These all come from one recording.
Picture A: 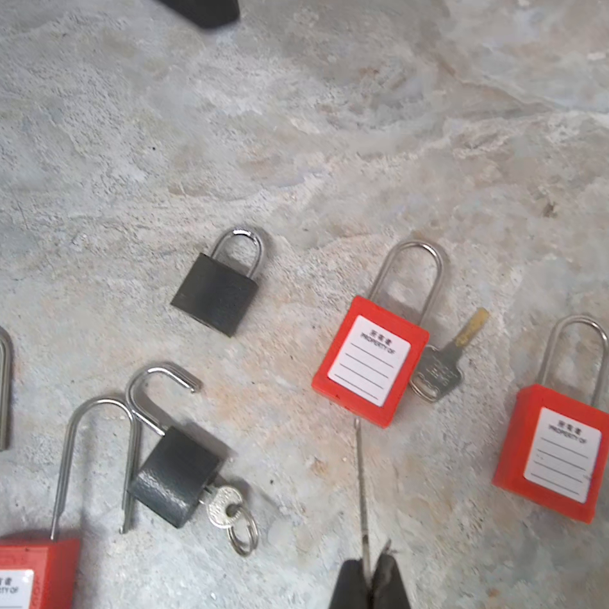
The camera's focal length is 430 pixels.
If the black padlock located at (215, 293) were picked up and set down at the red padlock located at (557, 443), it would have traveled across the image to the right.
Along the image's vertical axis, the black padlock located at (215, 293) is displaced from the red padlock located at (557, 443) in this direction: up.
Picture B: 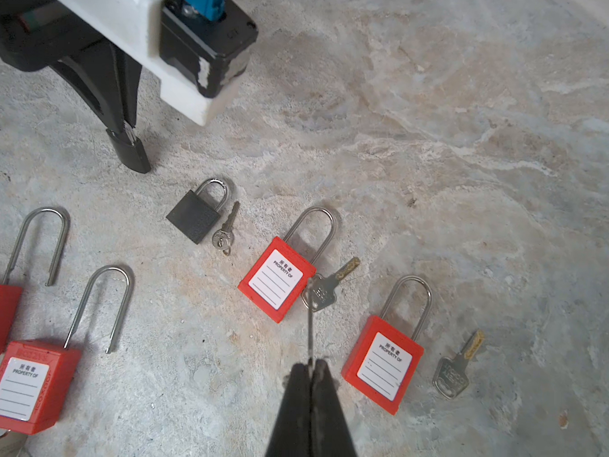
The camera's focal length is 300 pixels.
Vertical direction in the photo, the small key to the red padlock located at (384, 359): down.
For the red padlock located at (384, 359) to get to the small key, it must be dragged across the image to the left.
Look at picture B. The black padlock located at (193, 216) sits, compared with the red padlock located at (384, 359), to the left in the photo.
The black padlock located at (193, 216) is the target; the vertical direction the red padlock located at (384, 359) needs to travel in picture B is up.
